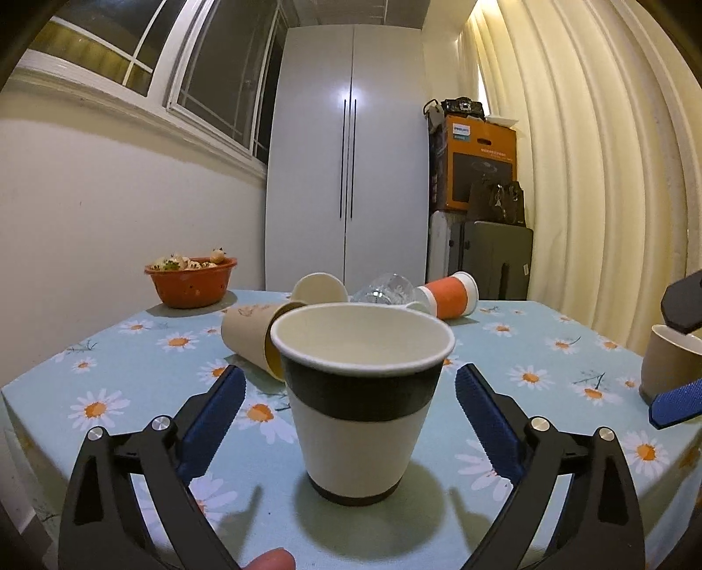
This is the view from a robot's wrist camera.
At what distance from the camera does point (x=521, y=277) appear?
=> 110.0 cm
What's the length of the vector from point (x=521, y=277) to point (x=148, y=401)?
=> 135.3 cm
Checking: how far is point (x=394, y=438) from my camera right now?
=> 9.1 cm
If you measured straight from point (x=148, y=235) to point (x=394, y=438) with a ruler, what would you get?
=> 86.8 cm
